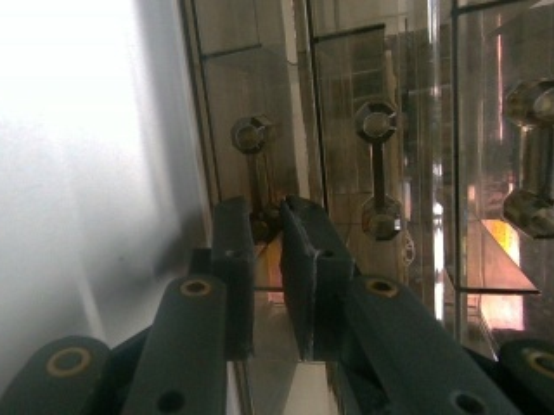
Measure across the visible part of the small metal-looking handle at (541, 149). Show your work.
Physical span ≈ 2.9 cm
Edges: (541, 80), (541, 237)
Apparent span = 237 - 80 = 157 px
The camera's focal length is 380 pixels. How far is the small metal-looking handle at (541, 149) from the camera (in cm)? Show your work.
Depth = focal length * physical span / apparent span = 380 * 2.9 / 157 = 7.0 cm
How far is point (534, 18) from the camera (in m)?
0.069
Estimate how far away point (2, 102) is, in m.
0.057
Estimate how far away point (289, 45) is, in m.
0.086
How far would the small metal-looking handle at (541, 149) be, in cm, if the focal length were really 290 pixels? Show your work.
Depth = focal length * physical span / apparent span = 290 * 2.9 / 157 = 5.4 cm
